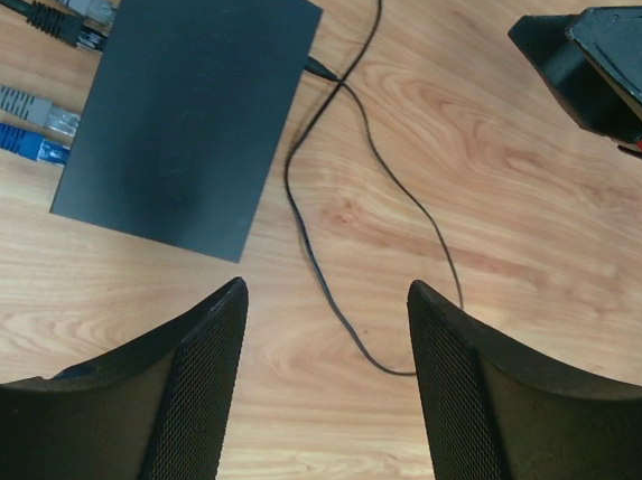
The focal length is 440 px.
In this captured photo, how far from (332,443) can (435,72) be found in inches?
11.56

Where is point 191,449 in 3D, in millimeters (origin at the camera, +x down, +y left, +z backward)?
(44, 27, -92)

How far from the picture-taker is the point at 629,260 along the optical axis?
0.472 m

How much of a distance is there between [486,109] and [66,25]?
0.294m

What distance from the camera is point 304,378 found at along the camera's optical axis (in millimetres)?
317

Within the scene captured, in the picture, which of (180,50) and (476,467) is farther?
(180,50)

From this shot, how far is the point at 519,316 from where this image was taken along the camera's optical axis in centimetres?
40.7

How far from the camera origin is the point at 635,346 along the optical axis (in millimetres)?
505

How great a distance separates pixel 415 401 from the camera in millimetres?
367

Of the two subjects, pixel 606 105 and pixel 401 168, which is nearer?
pixel 606 105

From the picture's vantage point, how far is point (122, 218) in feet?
0.740

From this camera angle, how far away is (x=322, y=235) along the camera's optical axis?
305 millimetres

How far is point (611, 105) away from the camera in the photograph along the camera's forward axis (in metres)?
0.247

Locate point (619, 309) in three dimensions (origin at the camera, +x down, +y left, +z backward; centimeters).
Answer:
(7.8, -33.3, -47.8)

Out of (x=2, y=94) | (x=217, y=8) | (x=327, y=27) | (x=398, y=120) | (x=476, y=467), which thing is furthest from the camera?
(x=398, y=120)

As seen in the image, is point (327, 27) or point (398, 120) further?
point (398, 120)

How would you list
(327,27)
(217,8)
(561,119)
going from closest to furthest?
(217,8)
(327,27)
(561,119)

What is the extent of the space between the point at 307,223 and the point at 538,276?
248 millimetres

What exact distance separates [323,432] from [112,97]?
267 mm

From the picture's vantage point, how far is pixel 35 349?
240 millimetres

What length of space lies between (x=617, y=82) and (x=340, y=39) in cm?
17.2

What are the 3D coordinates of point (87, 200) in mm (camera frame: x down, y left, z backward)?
(-19, 115, -217)

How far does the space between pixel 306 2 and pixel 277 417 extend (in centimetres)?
27.2
